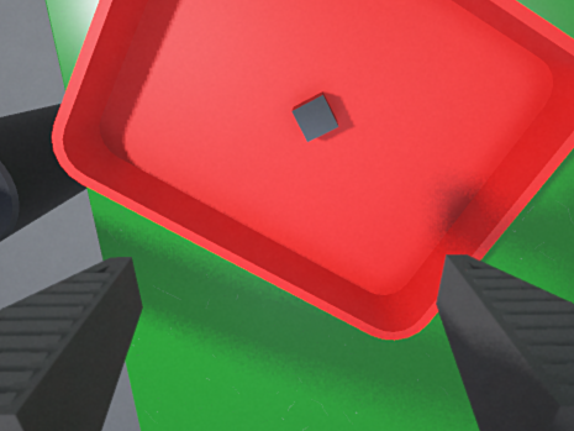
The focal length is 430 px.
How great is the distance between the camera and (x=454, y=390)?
37.3cm

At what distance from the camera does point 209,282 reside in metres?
0.351

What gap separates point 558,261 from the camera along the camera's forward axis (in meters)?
0.320

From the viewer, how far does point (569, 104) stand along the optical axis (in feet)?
0.823

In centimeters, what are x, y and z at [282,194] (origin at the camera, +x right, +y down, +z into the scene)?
(-0.3, -1.6, 31.4)

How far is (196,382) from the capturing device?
0.391m

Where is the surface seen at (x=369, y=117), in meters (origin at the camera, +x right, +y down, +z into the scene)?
(0.057, -0.067, 0.288)

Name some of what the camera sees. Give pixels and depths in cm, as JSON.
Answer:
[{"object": "tray", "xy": [285, 27], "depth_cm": 27.1}, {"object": "block", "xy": [315, 116], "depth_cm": 26.9}]

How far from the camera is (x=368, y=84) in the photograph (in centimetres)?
28.0

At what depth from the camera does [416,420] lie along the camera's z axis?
0.389 m

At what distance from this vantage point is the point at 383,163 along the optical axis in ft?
0.982
